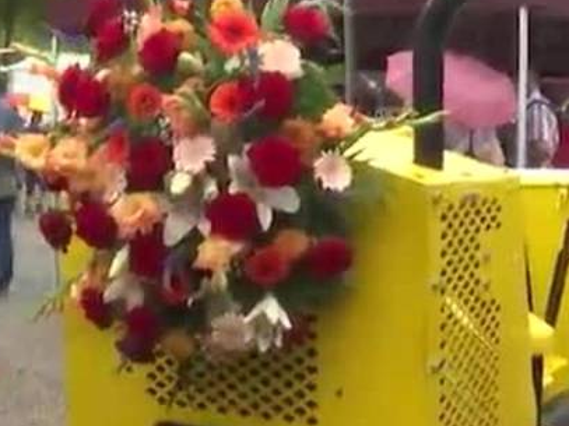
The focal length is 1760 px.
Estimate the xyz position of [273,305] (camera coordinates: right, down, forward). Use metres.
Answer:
(-0.02, 0.16, 3.13)

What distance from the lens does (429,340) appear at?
3.19 meters

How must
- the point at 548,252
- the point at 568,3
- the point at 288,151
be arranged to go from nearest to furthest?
the point at 288,151, the point at 548,252, the point at 568,3

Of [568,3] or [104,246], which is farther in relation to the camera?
[568,3]

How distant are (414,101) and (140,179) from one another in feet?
1.94

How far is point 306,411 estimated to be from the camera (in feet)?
10.9

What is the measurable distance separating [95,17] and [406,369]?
3.08ft

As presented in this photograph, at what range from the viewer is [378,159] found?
331 cm

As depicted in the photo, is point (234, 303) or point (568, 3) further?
point (568, 3)

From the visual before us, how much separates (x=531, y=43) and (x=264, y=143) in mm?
9069

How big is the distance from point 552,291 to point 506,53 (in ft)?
20.8

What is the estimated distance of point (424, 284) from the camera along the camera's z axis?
3.18 metres

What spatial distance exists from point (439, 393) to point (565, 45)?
9.82 metres

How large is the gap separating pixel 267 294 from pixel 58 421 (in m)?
5.44

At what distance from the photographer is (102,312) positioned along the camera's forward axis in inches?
130

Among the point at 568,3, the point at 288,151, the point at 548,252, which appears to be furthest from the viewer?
the point at 568,3

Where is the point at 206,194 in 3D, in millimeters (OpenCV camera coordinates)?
(-141, -33, 3179)

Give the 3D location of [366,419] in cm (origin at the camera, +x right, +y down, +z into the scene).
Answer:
(15, 38, 325)

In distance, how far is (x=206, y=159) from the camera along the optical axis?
10.4ft

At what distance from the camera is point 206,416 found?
11.2 feet

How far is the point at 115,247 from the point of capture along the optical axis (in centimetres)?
329

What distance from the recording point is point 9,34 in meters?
27.5
